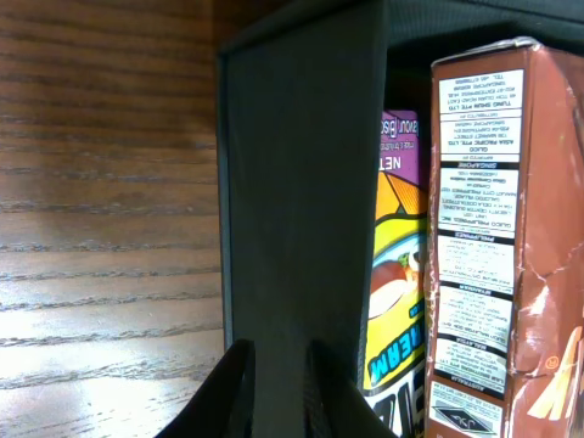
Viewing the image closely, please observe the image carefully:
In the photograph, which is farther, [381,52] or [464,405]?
[464,405]

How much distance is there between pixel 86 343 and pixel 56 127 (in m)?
0.074

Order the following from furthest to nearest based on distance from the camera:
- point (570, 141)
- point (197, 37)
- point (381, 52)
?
point (197, 37)
point (570, 141)
point (381, 52)

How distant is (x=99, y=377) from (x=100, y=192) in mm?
68

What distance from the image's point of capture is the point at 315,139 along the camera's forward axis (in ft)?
0.284

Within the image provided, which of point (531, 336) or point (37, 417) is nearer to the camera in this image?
point (531, 336)

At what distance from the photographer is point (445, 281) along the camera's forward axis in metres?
0.105

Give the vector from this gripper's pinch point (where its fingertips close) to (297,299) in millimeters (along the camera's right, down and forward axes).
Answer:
(6, -14, 3)

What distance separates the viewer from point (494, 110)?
0.091 metres

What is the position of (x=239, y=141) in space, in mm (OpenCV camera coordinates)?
(-17, -24, 122)

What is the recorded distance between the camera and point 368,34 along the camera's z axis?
0.072 meters

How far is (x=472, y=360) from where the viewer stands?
0.340ft

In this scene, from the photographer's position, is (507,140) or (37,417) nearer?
(507,140)

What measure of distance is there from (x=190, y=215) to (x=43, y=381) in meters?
0.075

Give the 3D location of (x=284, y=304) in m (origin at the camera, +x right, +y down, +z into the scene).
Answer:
(-0.002, 0.023, 0.105)

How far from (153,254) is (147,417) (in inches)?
2.67

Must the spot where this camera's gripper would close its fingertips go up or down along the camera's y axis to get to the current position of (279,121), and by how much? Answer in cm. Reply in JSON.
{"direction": "up", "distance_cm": 5.8}

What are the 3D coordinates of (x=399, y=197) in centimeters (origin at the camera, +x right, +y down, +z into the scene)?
(2.7, -0.5, 10.1)

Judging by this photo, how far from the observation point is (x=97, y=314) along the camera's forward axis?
134mm

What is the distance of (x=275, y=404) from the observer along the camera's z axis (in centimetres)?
11.5

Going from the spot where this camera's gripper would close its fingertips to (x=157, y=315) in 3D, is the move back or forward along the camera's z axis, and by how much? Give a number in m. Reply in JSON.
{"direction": "forward", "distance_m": 0.049}

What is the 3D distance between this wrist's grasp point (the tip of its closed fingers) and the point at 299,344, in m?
0.008

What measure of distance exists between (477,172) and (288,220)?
46 millimetres

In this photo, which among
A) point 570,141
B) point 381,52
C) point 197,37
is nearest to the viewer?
point 381,52

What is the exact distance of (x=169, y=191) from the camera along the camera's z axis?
0.135 m

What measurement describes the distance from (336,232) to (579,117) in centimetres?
6.9

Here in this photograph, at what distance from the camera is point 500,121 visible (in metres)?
0.090
